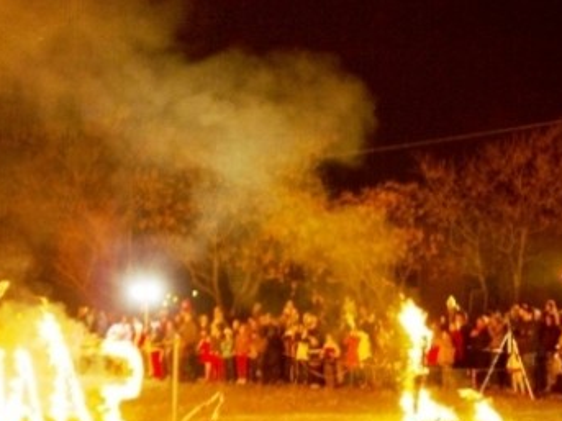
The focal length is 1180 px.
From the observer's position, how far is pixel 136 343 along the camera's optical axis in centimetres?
2766

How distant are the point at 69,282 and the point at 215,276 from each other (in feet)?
19.8

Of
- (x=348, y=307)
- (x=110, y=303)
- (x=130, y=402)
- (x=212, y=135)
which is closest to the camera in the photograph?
(x=130, y=402)

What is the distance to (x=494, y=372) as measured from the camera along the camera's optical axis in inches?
898

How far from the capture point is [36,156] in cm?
3322

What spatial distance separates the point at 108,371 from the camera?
27680 millimetres

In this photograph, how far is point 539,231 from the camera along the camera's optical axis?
33306 mm

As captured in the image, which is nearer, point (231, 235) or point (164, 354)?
point (164, 354)

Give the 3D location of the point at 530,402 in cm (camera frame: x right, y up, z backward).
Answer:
(433, -333, -2047)

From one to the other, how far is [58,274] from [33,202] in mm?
3813

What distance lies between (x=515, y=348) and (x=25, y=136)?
53.4 ft

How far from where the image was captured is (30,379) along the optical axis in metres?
16.5

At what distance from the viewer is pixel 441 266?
33.4 m

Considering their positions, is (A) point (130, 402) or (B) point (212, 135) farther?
(B) point (212, 135)

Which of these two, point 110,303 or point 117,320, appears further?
point 110,303

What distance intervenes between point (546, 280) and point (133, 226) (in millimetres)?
12228

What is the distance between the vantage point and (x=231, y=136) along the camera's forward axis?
2992 cm

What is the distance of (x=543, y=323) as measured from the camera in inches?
878

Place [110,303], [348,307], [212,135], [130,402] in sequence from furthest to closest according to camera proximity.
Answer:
[110,303] → [212,135] → [348,307] → [130,402]

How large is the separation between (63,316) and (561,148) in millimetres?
14225

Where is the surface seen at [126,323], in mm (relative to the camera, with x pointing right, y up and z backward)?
(-3778, -2772, -28723)

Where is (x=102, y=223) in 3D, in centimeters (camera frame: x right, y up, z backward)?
(-542, -40, -3558)

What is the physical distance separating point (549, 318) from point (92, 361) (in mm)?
11242
